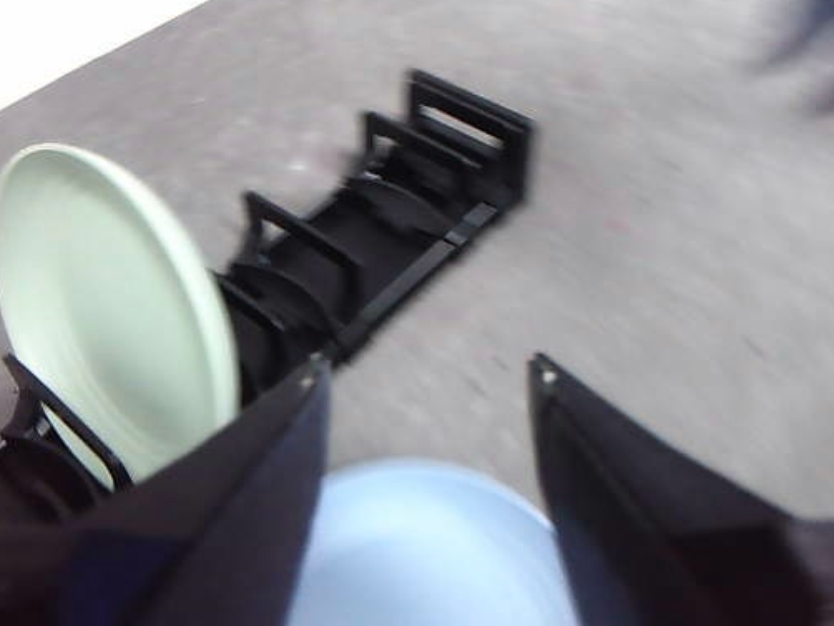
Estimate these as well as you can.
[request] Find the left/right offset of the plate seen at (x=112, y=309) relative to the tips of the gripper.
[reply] 0.176 m left
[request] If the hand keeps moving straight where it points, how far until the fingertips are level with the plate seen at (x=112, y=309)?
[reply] Around 0.263 m
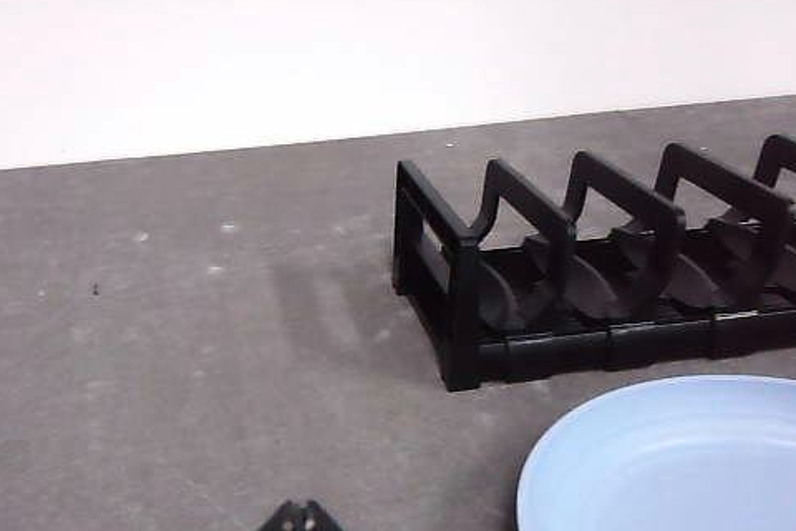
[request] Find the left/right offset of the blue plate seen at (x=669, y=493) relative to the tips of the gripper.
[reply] 0.146 m right
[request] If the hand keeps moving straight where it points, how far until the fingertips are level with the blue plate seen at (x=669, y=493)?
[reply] Around 0.149 m
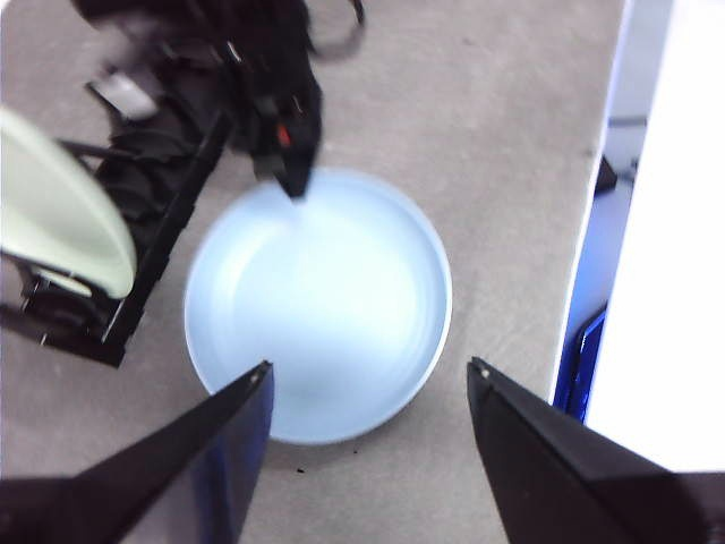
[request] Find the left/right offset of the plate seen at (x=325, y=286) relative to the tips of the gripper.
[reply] 0.035 m left
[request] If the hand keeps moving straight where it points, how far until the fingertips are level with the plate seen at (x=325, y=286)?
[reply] Around 0.252 m
